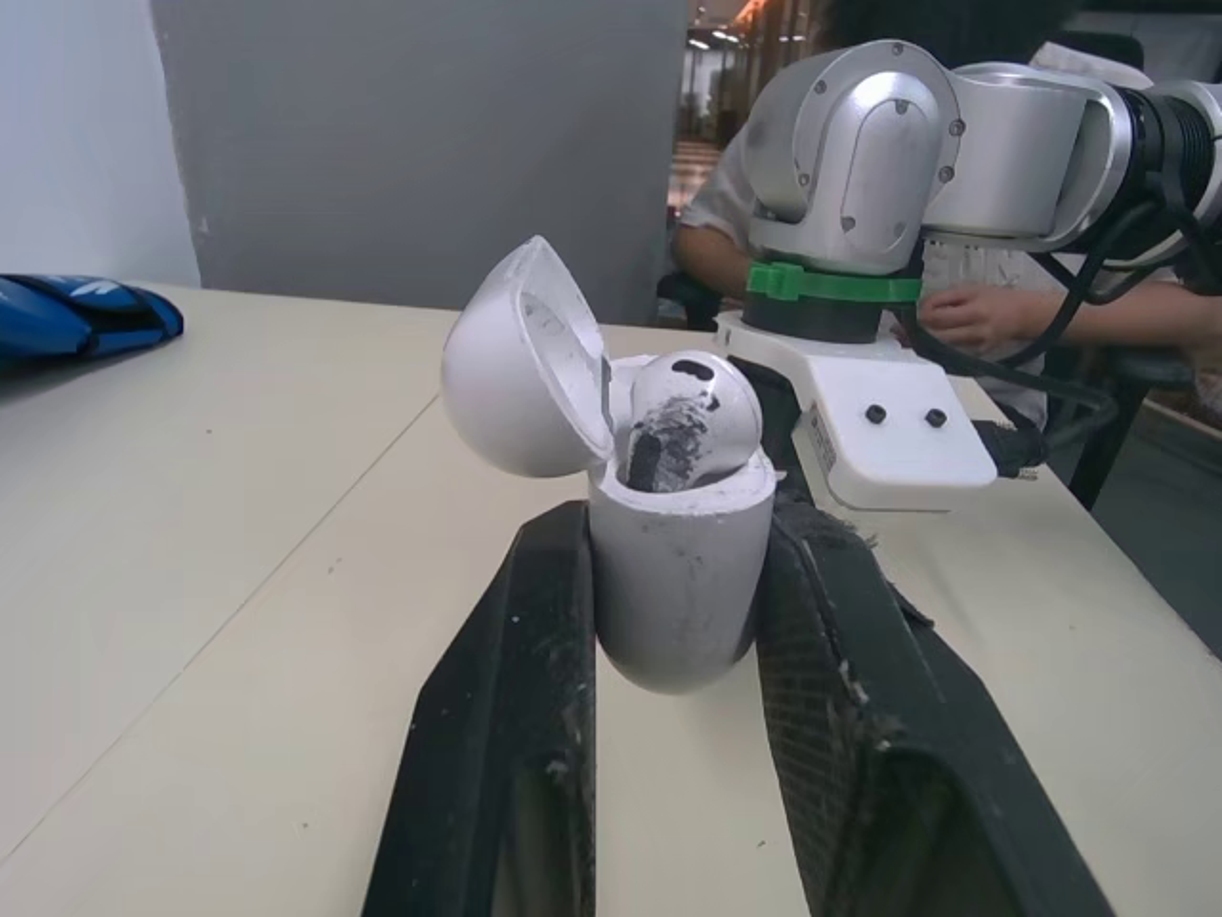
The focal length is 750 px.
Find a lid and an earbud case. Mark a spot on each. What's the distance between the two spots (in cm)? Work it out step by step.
Lid: at (524, 362), depth ~ 7.4 cm
Earbud case: at (537, 400), depth ~ 7.5 cm
Offset across the image ~ 0.4 cm
Depth offset = 7.5 - 7.4 = 0.1 cm
Distance = sqrt(offset across the image**2 + depth offset**2) = sqrt(0.4**2 + 0.1**2) = 0.4 cm
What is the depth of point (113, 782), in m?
0.209
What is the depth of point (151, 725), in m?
0.228
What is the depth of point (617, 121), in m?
0.802
